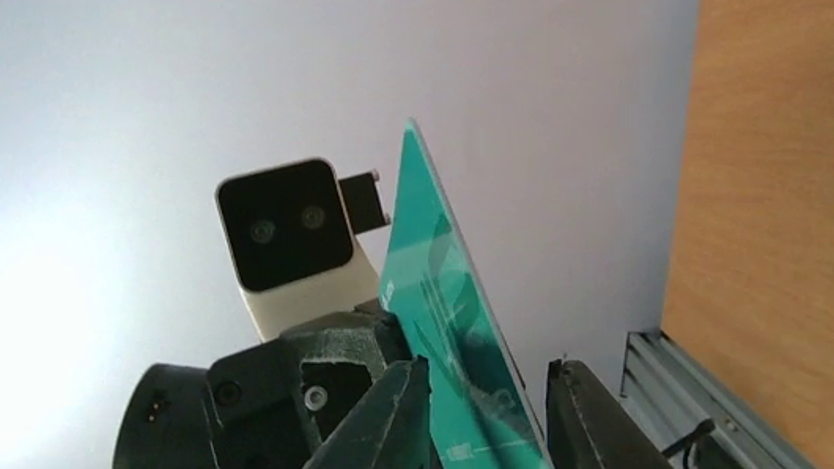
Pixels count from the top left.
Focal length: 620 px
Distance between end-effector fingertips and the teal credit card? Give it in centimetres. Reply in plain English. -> 1.5 cm, roughly.
